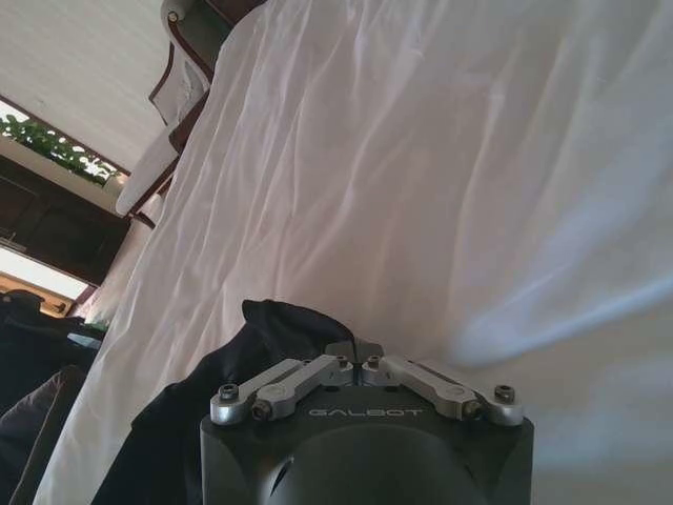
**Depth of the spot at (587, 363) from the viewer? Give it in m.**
About 0.170 m.

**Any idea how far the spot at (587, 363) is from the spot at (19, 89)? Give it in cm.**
About 446.1 cm.

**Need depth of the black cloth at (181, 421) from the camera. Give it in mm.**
About 347 mm.

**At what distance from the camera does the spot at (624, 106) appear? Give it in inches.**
About 8.4 in.

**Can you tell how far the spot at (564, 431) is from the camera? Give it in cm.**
About 16.3 cm.

